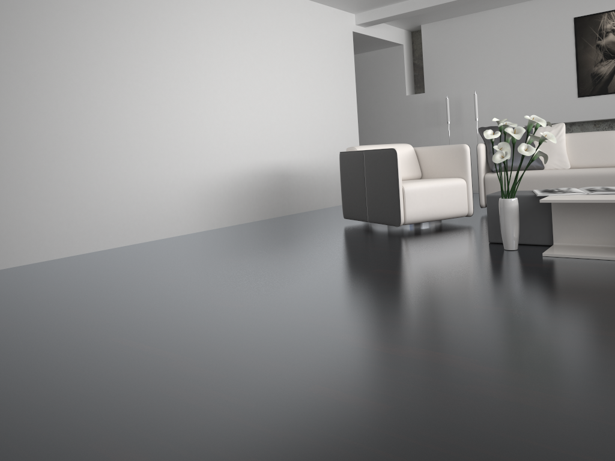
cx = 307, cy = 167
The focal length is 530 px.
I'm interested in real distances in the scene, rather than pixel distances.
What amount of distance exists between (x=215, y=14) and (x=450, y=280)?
12.0 ft

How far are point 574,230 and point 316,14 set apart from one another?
425 cm

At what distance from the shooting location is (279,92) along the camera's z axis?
5.84 m

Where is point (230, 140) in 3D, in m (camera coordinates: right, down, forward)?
(-0.76, -0.27, 5.24)

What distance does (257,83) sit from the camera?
557cm

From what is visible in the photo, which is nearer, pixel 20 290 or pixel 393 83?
pixel 20 290

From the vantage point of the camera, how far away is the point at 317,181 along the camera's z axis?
6.31 meters

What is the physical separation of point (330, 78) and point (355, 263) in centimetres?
392

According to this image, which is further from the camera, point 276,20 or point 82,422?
point 276,20

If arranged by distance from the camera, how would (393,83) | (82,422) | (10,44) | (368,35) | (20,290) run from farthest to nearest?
(393,83), (368,35), (10,44), (20,290), (82,422)

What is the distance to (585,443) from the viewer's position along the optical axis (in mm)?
1102

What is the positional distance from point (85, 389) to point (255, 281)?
4.24ft

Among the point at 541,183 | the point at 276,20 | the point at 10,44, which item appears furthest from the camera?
the point at 276,20

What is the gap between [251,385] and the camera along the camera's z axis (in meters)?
1.48

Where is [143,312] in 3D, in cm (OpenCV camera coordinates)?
(-71, 63, 230)

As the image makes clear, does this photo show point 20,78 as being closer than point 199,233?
Yes

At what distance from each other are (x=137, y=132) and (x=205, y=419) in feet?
11.3

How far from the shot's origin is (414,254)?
3205mm

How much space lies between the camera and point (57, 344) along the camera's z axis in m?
1.94

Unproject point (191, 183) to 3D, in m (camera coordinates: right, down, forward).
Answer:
(-1.06, 0.15, 4.84)

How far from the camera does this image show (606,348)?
5.23 feet

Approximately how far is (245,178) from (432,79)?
3.77 meters

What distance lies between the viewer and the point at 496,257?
118 inches
